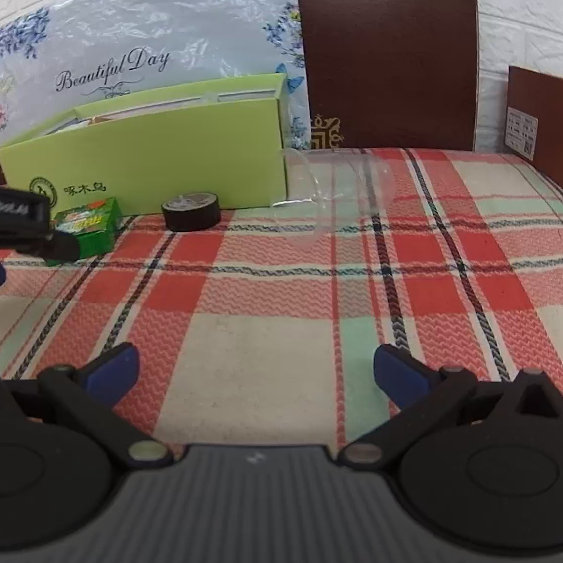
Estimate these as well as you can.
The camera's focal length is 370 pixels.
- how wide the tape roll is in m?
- 0.044 m.
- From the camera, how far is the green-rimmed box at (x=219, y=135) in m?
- 0.264 m.
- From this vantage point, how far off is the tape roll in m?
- 0.272 m.
